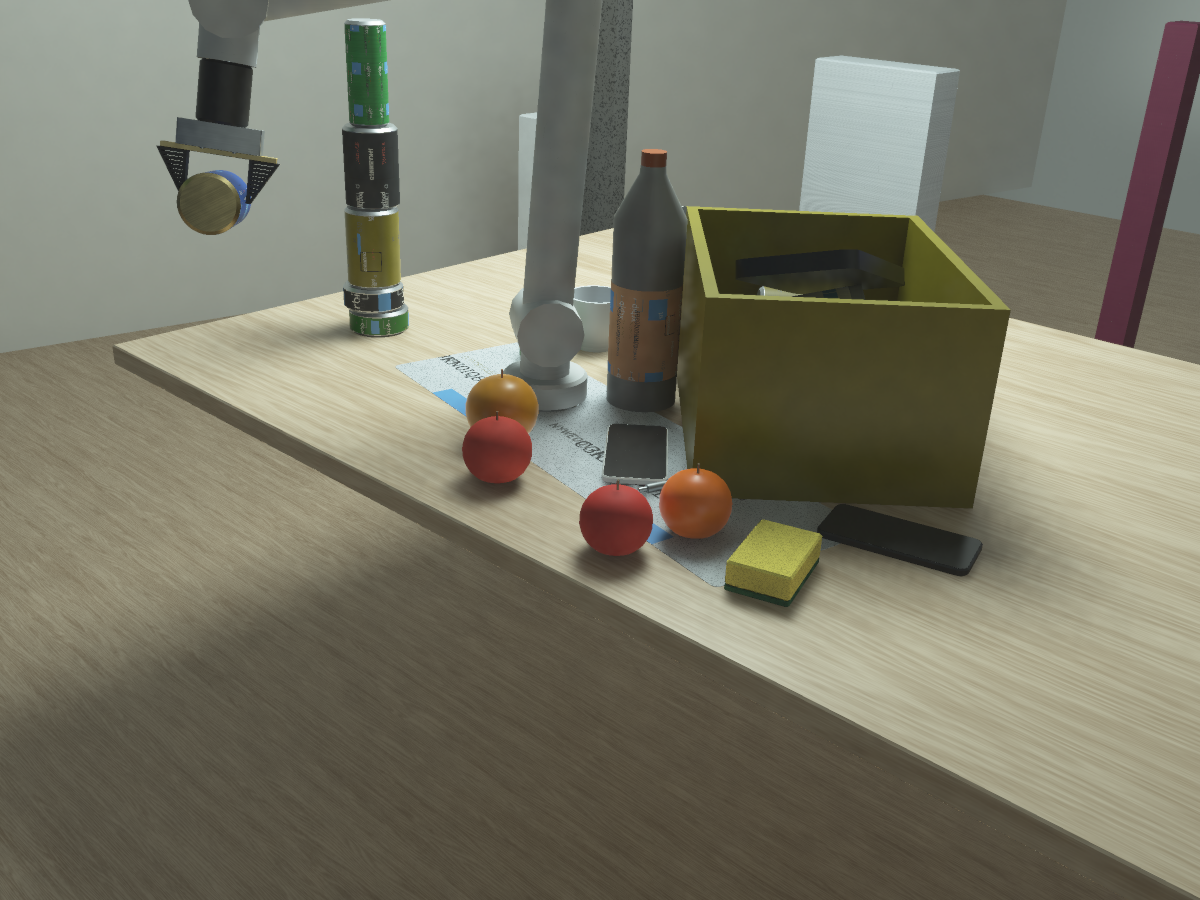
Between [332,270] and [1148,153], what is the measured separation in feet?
7.817

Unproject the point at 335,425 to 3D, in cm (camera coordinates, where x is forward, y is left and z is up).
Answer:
(137.0, 31.2, 2.9)

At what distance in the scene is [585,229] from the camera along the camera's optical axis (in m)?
2.996

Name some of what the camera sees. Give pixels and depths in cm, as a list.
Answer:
- bottle (646, 291): 137.6 cm
- can (380, 323): 164.6 cm

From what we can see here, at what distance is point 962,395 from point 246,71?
2.741ft

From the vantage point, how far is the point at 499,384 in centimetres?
130.4

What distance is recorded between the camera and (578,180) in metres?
1.343

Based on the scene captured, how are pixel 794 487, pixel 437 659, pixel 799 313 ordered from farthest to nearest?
pixel 437 659, pixel 794 487, pixel 799 313

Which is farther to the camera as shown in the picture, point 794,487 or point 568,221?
point 568,221

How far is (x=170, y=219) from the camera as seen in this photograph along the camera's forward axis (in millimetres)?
3373

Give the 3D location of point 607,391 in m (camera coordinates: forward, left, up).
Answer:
(1.465, -0.009, 0.074)

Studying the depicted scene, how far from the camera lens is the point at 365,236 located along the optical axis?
1.593m

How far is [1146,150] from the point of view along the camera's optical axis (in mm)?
2596

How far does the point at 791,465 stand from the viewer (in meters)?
1.216

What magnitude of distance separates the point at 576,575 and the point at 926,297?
60.3 cm

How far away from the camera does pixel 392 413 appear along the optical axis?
1409mm

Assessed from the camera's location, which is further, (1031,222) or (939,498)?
(1031,222)

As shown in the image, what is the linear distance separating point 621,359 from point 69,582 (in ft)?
4.268
